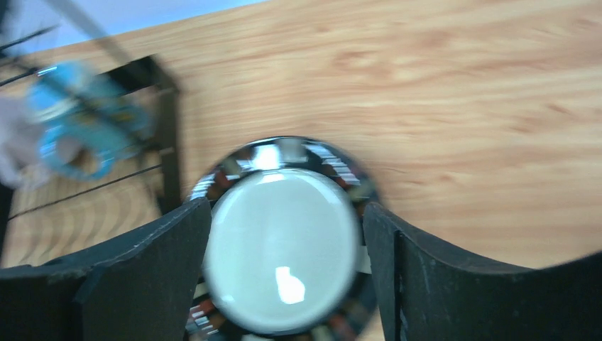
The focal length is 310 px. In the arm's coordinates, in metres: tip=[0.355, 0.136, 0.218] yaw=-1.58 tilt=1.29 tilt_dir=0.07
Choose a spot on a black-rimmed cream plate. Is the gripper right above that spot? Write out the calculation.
Black-rimmed cream plate: at (285, 288)
Where the gripper would land: (334, 250)
Offset right in the image ≈ -0.050 m
Offset up in the image ≈ -0.032 m
Image right, in the arm's axes = (cos(yaw), sin(yaw)) = (cos(-1.58), sin(-1.58)) = (-0.009, -1.000)
Image up, in the arm's axes = (-sin(yaw), cos(yaw)) = (1.000, -0.009)
Move = offset right × image right + offset up × image up = -0.050 × (-0.009, -1.000) + (-0.032) × (1.000, -0.009) = (-0.032, 0.050) m
Target = tip + move = (0.355, 0.136) + (-0.032, 0.050) = (0.323, 0.186) m
Distance to move = √((-0.032)² + 0.050²) = 0.059 m
Lined up (within 0.02 m)? 0.059 ≥ 0.02, so no
